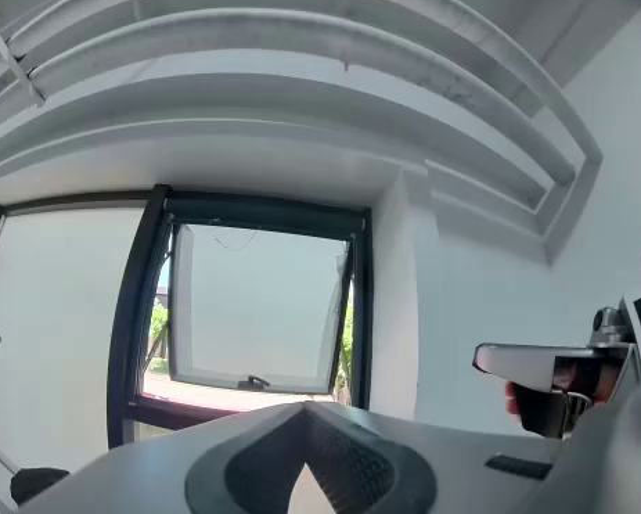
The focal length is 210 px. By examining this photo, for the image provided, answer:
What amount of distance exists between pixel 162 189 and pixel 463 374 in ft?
4.32

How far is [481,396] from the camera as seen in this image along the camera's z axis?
482 millimetres

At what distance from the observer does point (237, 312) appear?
2.926ft

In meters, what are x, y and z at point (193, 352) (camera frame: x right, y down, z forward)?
(-0.618, 0.447, 0.835)

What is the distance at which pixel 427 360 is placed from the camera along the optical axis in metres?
0.47

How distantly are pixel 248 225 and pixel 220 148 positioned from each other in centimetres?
30.8

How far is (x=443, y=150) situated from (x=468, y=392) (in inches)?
35.87

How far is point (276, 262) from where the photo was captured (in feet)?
3.08

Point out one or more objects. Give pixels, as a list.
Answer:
- window [256,305]

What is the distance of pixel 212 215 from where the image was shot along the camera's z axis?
31.46 inches

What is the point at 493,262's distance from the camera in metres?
0.70

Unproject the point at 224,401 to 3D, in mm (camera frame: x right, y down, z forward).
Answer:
(-459, 681, 793)

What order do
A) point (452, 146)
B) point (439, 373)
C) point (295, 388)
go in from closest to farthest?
point (439, 373) → point (452, 146) → point (295, 388)

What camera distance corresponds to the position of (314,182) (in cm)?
82.3

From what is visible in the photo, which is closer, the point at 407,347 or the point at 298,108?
the point at 407,347

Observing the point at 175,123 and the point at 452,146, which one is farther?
the point at 452,146

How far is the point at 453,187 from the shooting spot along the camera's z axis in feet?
2.54

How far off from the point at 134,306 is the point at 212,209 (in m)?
0.48
